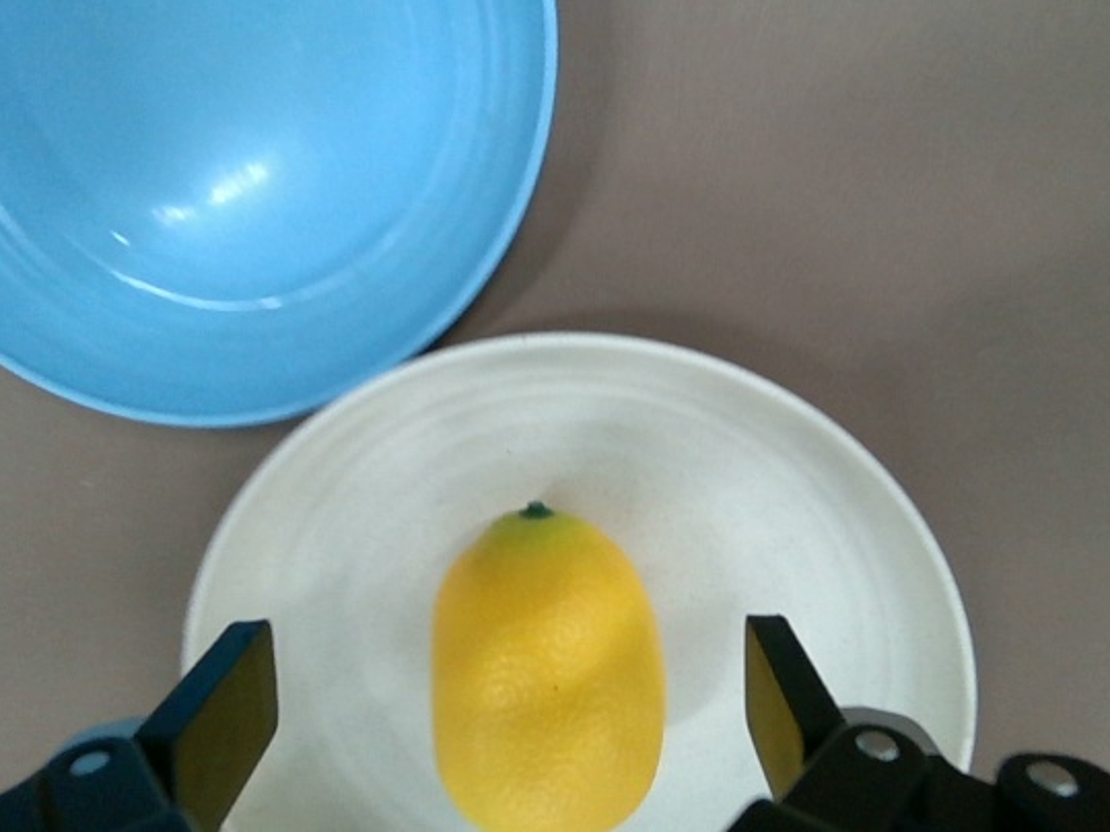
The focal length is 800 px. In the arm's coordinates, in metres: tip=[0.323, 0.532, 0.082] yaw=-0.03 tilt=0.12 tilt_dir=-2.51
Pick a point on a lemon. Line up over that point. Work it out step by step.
Lemon: at (546, 655)
Going straight down, the gripper lands at: (537, 534)
Gap right in the image: about 0.005 m
Gap up in the image: about -0.022 m
Image right, in the arm's axes = (cos(yaw), sin(yaw)) = (cos(-0.03), sin(-0.03)) = (1.000, -0.030)
Image up, in the arm's axes = (-sin(yaw), cos(yaw)) = (0.030, 1.000)
Move = gap right * image right + gap up * image up = 0.005 * (1.000, -0.030) + (-0.022) * (0.030, 1.000) = (0.004, -0.022) m
New position = tip + move = (0.323, 0.532) + (0.004, -0.022) = (0.327, 0.510) m
Distance to move = sqrt(0.004^2 + (-0.022)^2) = 0.022 m
Lined up before moving (within 0.02 m)? 0.022 >= 0.02, so no
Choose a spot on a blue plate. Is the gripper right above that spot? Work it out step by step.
Blue plate: at (225, 91)
Going straight down, the gripper lands at: (537, 534)
Gap right in the image: about -0.092 m
Gap up in the image: about 0.118 m
Image right, in the arm's axes = (cos(yaw), sin(yaw)) = (cos(-0.03), sin(-0.03)) = (1.000, -0.030)
Image up, in the arm's axes = (-sin(yaw), cos(yaw)) = (0.030, 1.000)
Move = gap right * image right + gap up * image up = -0.092 * (1.000, -0.030) + 0.118 * (0.030, 1.000) = (-0.088, 0.121) m
New position = tip + move = (0.323, 0.532) + (-0.088, 0.121) = (0.235, 0.653) m
Distance to move = sqrt((-0.088)^2 + 0.121^2) = 0.150 m
Lined up (within 0.02 m)? 0.150 >= 0.02, so no
